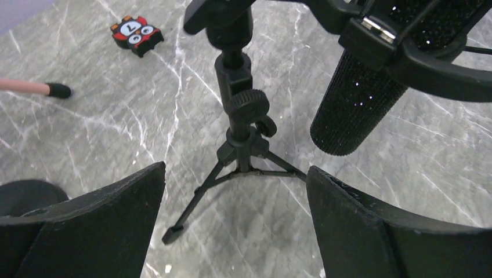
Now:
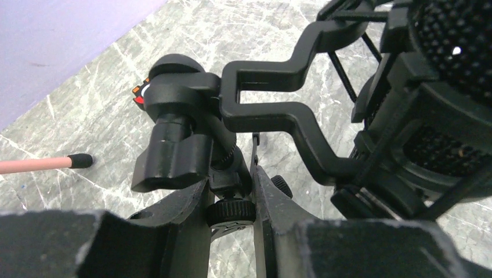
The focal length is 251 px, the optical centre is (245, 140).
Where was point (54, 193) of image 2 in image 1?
[30, 122]
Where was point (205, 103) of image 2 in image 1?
moved
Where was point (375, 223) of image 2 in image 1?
on the gripper
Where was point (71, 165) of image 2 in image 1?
[49, 93]
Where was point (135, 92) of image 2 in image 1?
[113, 29]
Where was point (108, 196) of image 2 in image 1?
[90, 124]
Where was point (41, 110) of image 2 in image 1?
[4, 44]
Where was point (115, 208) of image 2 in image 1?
[98, 133]
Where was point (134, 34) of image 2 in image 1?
out of view
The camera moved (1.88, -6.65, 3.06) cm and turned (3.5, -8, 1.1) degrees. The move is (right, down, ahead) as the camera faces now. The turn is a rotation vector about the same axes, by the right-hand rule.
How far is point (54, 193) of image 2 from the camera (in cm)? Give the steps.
In image 1: (30, 122)
Lens distortion: small
Corrected for the turn = (30, 122) rotated by (-3.5, 8, -1.1) degrees = (85, 142)
Parallax in y = 142 − 193 = -51 px
Pixels from centre = 142 − 140 = 2 px
Depth = (focal length × move down − pixels from centre × move ahead) / parallax = (251 × (-6.65) − 2 × 3.06) / (-51) = (-1669.15 − 6.12) / (-51) = -1675.27 / (-51) = 32.8 cm
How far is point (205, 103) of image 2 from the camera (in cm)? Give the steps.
In image 1: it moved, so can't triangulate
Estimated depth ≈ 6.6 cm
